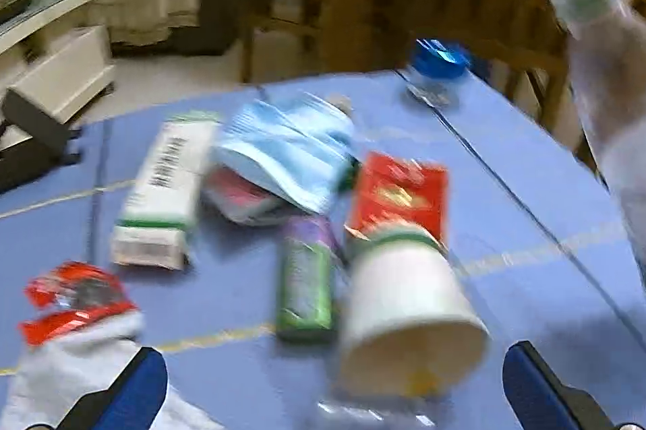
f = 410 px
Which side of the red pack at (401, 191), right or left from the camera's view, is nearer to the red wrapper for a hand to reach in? left
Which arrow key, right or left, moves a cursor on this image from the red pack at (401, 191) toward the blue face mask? left
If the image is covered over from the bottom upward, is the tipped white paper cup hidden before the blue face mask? yes
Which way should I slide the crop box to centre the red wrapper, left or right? left
